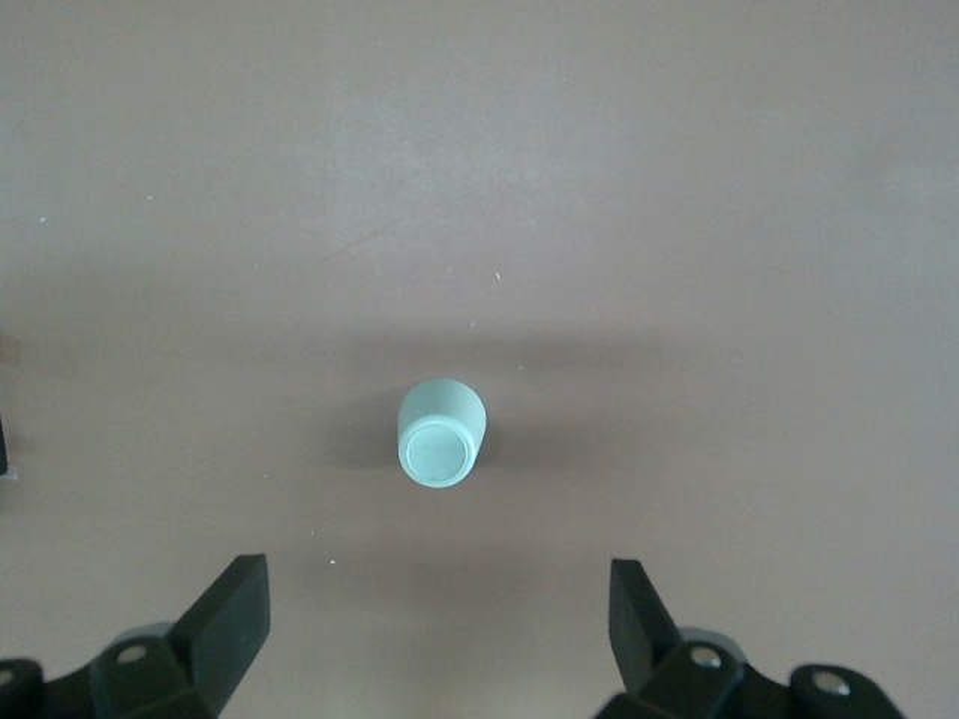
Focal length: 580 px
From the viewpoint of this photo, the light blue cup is 41.9cm away.
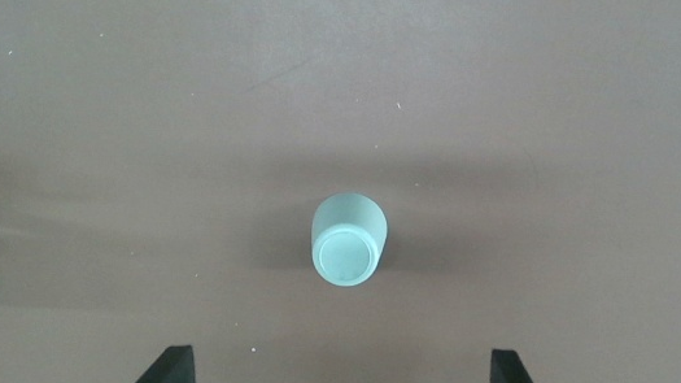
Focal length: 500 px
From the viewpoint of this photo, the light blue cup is 42.6cm away.
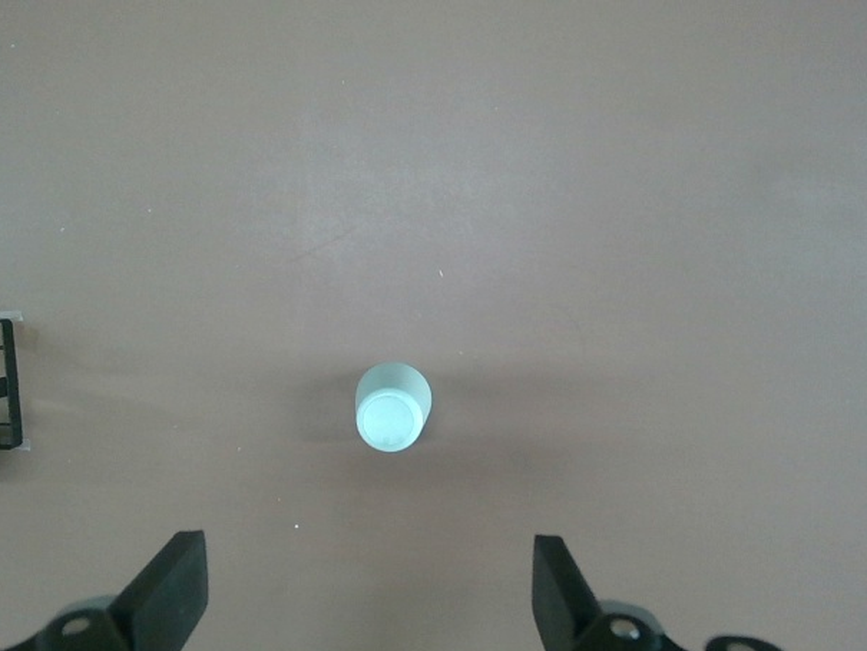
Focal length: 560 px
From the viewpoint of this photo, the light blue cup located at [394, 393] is 46.9cm away.
